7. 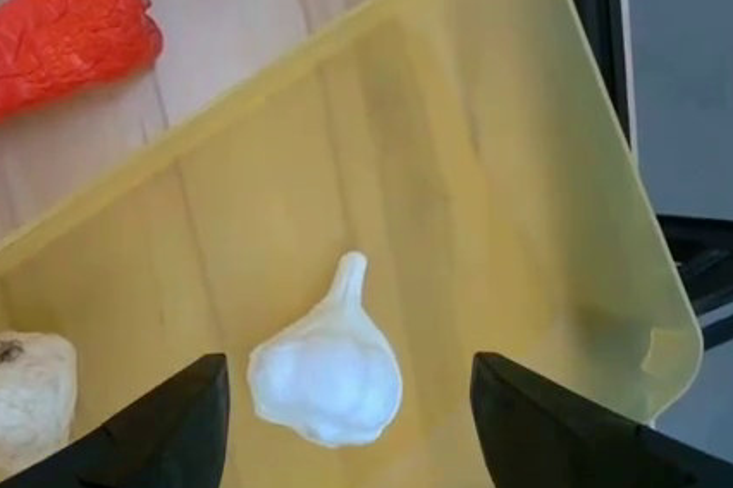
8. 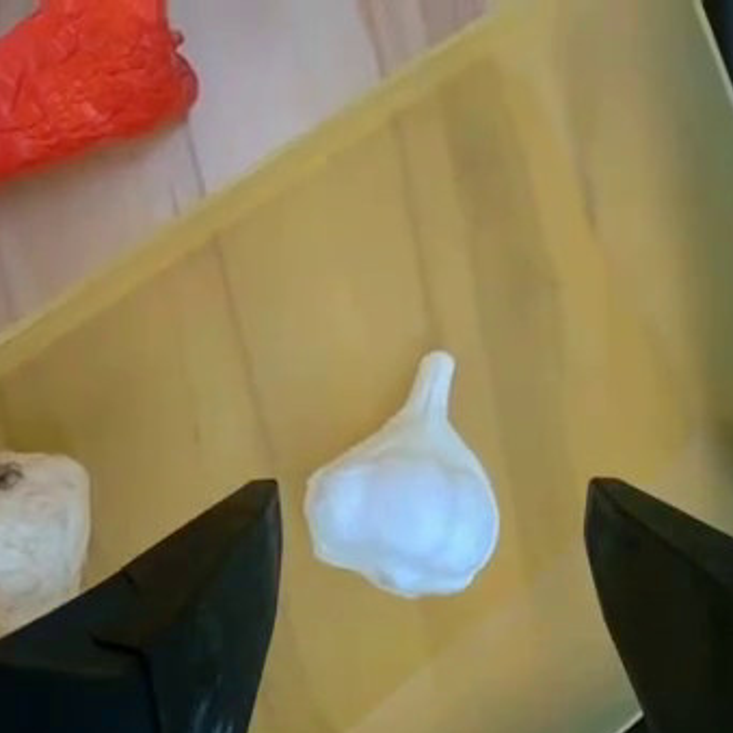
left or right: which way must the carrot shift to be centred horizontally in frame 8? Right.
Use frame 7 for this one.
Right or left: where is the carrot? Left.
